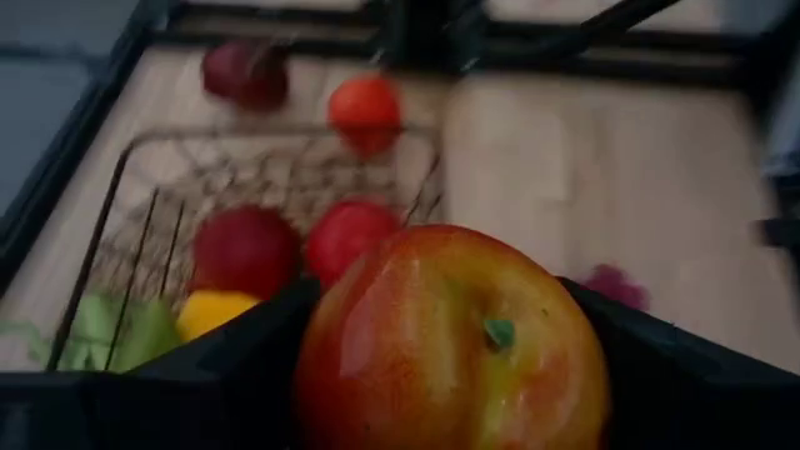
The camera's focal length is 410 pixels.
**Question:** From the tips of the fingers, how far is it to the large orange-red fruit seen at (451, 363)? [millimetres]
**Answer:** 44 millimetres

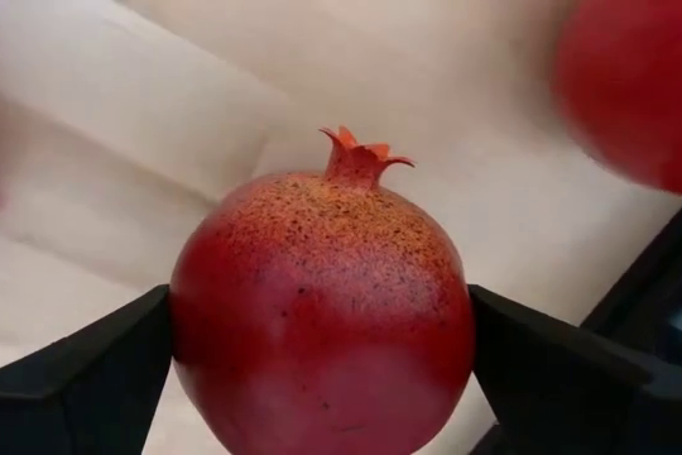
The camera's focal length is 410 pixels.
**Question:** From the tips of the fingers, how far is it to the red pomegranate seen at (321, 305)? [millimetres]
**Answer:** 31 millimetres

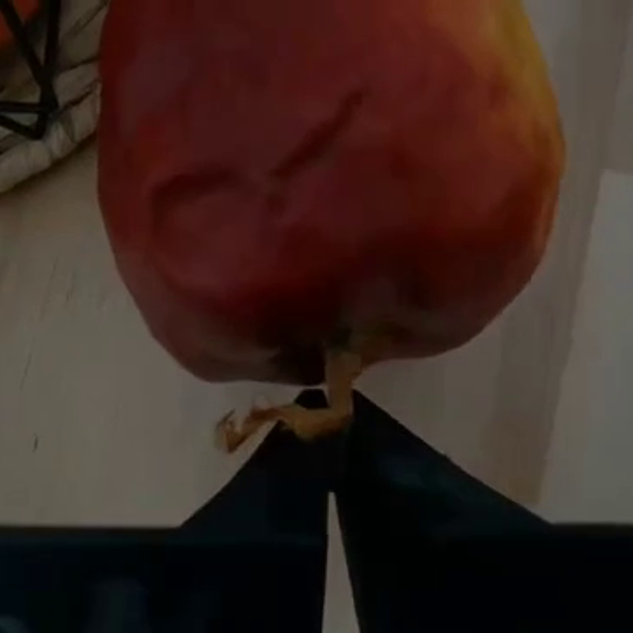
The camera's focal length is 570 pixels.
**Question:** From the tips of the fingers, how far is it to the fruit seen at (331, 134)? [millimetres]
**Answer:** 58 millimetres

